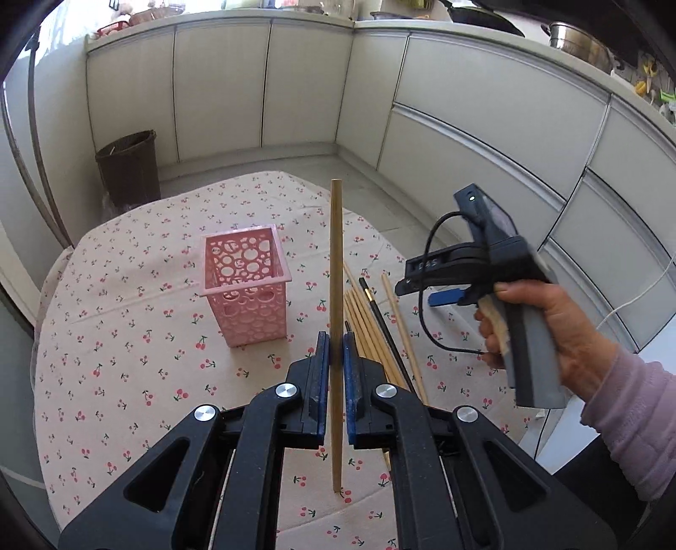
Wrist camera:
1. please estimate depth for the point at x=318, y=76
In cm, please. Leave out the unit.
96.2
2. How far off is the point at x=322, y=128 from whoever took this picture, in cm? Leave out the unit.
119.6
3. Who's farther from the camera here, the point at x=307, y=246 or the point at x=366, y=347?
point at x=307, y=246
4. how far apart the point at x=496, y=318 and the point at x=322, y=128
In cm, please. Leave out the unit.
130.3
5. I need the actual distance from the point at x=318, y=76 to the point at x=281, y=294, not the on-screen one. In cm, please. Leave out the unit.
120.7
